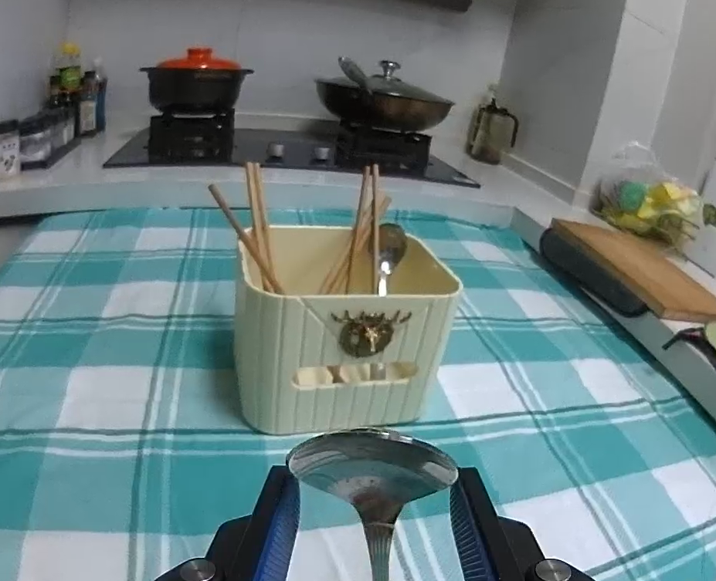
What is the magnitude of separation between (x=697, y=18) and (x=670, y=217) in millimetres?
539

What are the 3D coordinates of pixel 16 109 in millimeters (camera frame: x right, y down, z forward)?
(-710, -411, 764)

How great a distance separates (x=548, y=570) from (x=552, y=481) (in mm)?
325

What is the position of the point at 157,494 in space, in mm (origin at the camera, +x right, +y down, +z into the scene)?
(-138, 134, 282)

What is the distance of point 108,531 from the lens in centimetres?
24.7

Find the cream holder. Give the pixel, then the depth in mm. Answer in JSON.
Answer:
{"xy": [347, 343], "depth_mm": 326}

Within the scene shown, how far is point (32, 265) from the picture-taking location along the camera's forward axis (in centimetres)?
53.6

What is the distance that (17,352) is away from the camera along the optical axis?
0.381 meters

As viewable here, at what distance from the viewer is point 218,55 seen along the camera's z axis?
113.3cm

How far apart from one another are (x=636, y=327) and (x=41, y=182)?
0.963 m

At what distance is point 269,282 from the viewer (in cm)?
37.6

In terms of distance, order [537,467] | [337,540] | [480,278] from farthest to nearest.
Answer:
[480,278] → [537,467] → [337,540]

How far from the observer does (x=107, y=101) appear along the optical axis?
109.9 centimetres

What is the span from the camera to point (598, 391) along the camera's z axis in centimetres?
47.3

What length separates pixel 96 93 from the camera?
1.010 meters

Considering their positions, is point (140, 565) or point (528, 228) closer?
point (140, 565)

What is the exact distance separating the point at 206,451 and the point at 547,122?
1.141 m

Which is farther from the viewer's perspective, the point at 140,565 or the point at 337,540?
the point at 337,540
